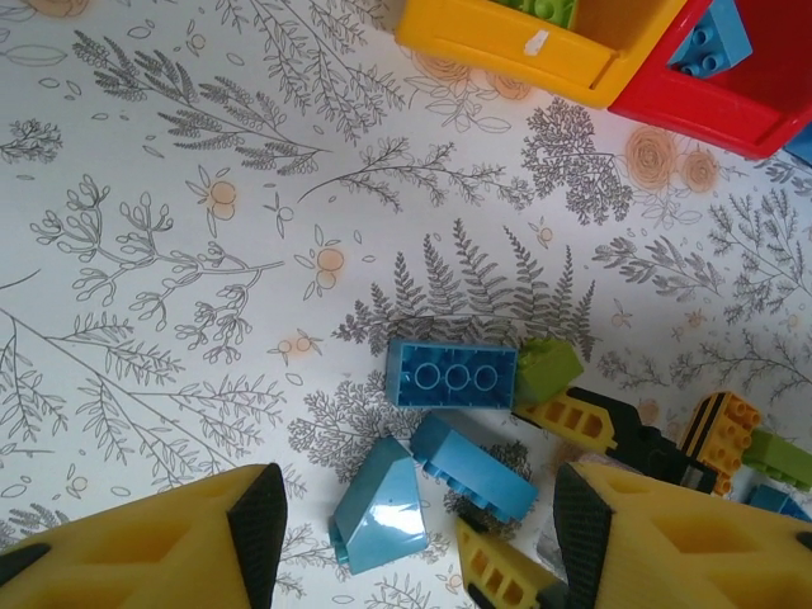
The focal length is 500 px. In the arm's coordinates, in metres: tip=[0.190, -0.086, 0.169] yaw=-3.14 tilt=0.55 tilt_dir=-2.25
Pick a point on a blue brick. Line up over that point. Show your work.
Blue brick: pixel (449, 457)
Going straight down, the gripper lands at: (301, 366)
Gap right in the picture ≈ 0.065 m
Gap up in the picture ≈ -0.044 m
Picture right, in the arm's axes = (cos(yaw), sin(yaw)) = (cos(-3.14), sin(-3.14)) = (-1.000, -0.002)
Picture up, in the arm's axes = (-sin(yaw), cos(yaw)) = (0.002, -1.000)
Move = gap right × picture right + gap up × picture up = 0.065 × (-1.000, -0.002) + (-0.044) × (0.002, -1.000) = (-0.065, 0.044) m
Target = tip + move = (0.190, -0.086) + (-0.065, 0.044) = (0.125, -0.042) m
Length of the move = √((-0.065)² + 0.044²) = 0.078 m
Lined up before the move (within 0.02 m)? 0.078 ≥ 0.02, so no
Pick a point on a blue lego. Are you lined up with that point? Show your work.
Blue lego: pixel (376, 525)
Going straight down, the gripper lands at: (301, 366)
Gap right in the picture ≈ 0.028 m
Gap up in the picture ≈ -0.071 m
Picture right, in the arm's axes = (cos(yaw), sin(yaw)) = (cos(-3.14), sin(-3.14)) = (-1.000, -0.002)
Picture up, in the arm's axes = (-sin(yaw), cos(yaw)) = (0.002, -1.000)
Move = gap right × picture right + gap up × picture up = 0.028 × (-1.000, -0.002) + (-0.071) × (0.002, -1.000) = (-0.028, 0.071) m
Target = tip + move = (0.190, -0.086) + (-0.028, 0.071) = (0.162, -0.015) m
Length of the move = √((-0.028)² + 0.071²) = 0.076 m
Lined up (within 0.02 m)? 0.076 ≥ 0.02, so no
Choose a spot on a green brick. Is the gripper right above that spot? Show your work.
Green brick: pixel (770, 456)
Going straight down, the gripper lands at: (301, 366)
Gap right in the picture ≈ 0.288 m
Gap up in the picture ≈ -0.073 m
Picture right, in the arm's axes = (cos(yaw), sin(yaw)) = (cos(-3.14), sin(-3.14)) = (-1.000, -0.002)
Picture up, in the arm's axes = (-sin(yaw), cos(yaw)) = (0.002, -1.000)
Move = gap right × picture right + gap up × picture up = 0.288 × (-1.000, -0.002) + (-0.073) × (0.002, -1.000) = (-0.288, 0.072) m
Target = tip + move = (0.190, -0.086) + (-0.288, 0.072) = (-0.098, -0.014) m
Length of the move = √((-0.288)² + 0.072²) = 0.297 m
Lined up (within 0.02 m)? 0.297 ≥ 0.02, so no
